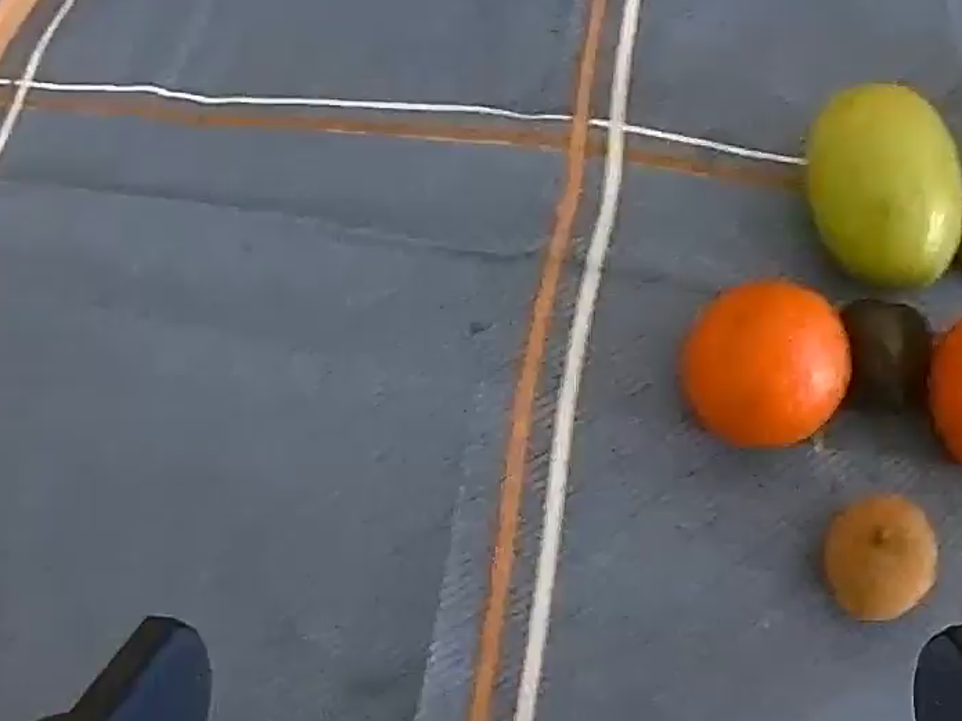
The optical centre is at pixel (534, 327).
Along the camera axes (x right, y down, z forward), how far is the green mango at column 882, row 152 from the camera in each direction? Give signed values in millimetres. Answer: (75, -51, 180)
